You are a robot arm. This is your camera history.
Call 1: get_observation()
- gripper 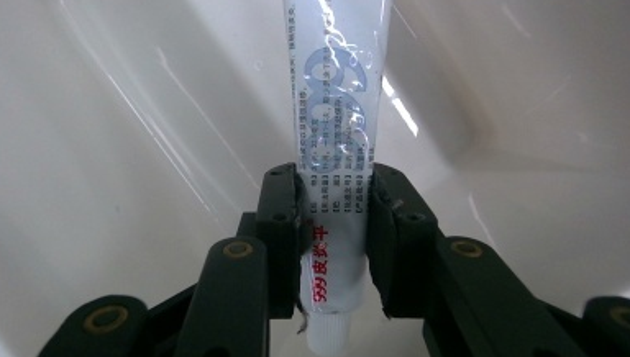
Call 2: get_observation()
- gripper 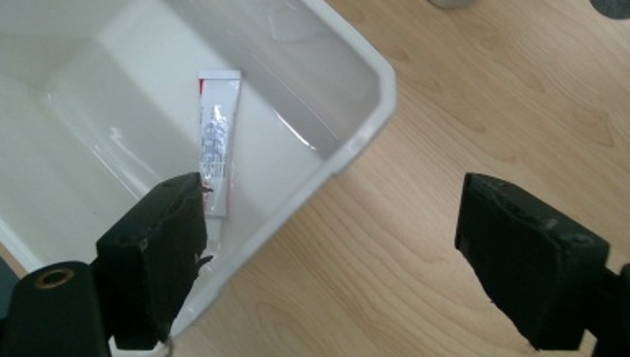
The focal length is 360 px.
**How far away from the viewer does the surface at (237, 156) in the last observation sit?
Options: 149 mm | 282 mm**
282 mm

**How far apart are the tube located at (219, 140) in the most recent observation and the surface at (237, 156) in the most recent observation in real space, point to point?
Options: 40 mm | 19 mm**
19 mm

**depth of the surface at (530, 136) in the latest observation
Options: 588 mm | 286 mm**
286 mm

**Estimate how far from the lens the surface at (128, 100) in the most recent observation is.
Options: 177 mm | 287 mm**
287 mm

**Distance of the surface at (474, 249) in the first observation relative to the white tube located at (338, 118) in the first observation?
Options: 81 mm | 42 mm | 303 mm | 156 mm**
42 mm

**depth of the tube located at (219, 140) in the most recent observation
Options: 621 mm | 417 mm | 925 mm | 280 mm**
280 mm

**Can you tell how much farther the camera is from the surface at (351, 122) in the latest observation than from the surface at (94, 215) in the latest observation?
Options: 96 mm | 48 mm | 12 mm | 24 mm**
48 mm

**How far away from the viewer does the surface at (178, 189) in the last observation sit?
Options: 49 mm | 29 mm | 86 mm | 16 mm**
86 mm

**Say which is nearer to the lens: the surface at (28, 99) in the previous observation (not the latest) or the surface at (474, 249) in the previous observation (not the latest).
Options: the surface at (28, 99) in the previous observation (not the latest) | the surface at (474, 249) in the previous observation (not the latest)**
the surface at (474, 249) in the previous observation (not the latest)

